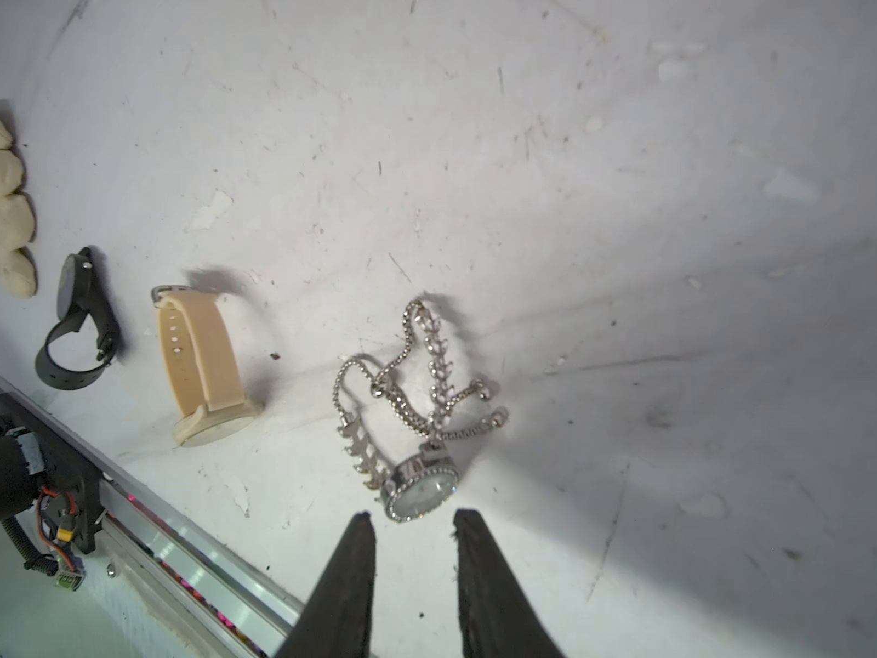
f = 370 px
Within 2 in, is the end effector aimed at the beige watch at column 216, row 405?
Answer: no
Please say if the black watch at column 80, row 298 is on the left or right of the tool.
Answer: Left.
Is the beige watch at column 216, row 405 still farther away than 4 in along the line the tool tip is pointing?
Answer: no
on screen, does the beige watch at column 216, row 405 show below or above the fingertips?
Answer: In the 2D image, the beige watch at column 216, row 405 is above the fingertips.
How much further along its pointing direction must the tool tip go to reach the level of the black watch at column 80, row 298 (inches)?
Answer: 5.5 in along the approach axis.
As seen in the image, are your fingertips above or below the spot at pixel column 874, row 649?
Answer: The fingertips appear above the spot at pixel column 874, row 649 in the image.
